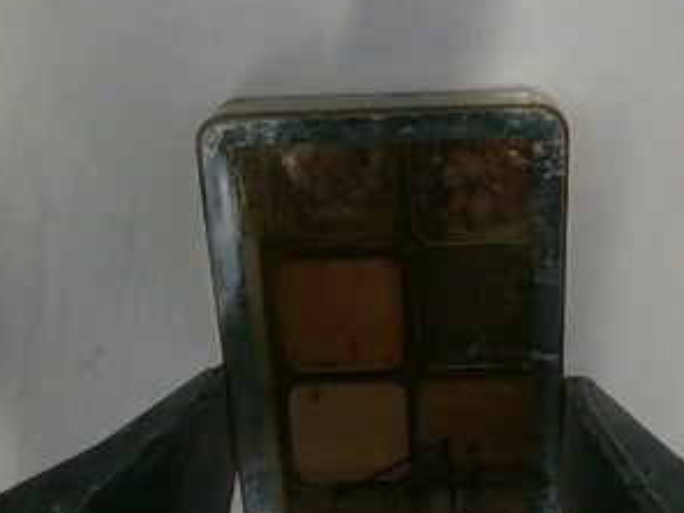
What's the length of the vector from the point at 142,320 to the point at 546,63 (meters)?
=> In the real scene, the point at 142,320 and the point at 546,63 are separated by 0.077 m, point to point.
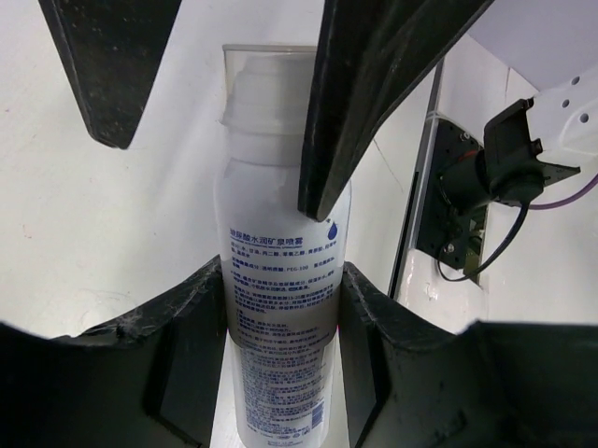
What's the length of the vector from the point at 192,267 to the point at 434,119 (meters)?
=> In the real scene, the point at 192,267 and the point at 434,119 are separated by 0.377 m, point to point.
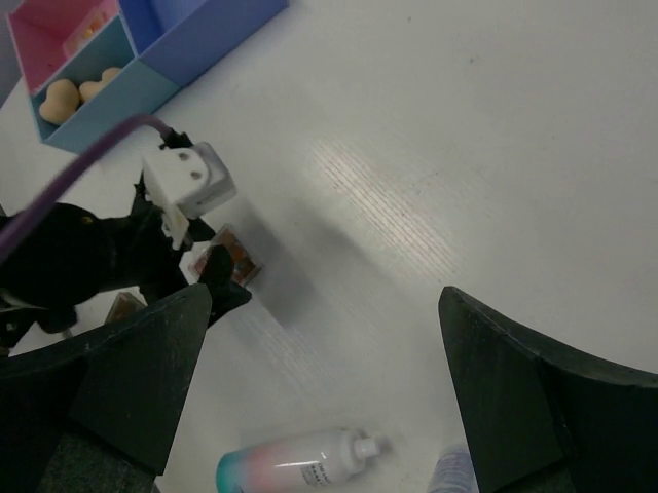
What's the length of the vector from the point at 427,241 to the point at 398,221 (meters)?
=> In the real scene, the point at 427,241 and the point at 398,221 are separated by 0.033 m, point to point.
